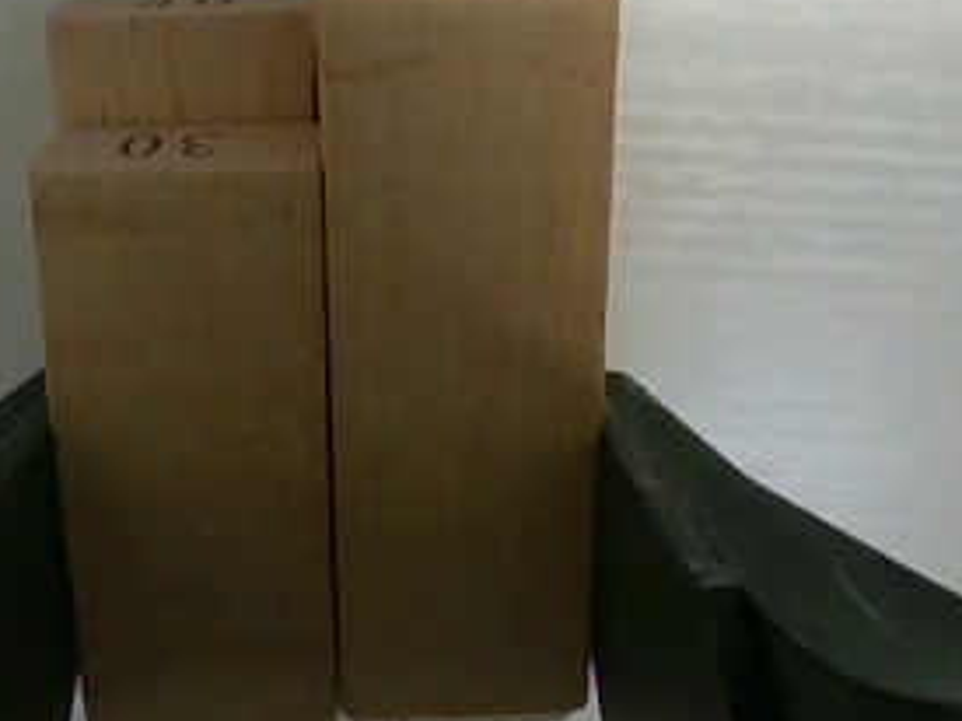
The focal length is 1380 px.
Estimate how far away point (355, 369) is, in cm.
12.1
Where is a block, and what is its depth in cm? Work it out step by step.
Position in the image: (463, 36)
Opposite edges: (330, 327), (603, 327)
Size in pixels = 603 - 330 = 273 px
Physical size ≈ 2.4 cm
Distance = focal length * physical size / size in pixels = 1380 * 2.4 / 273 = 12.1 cm
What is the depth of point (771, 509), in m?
0.100
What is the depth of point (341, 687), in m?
0.133
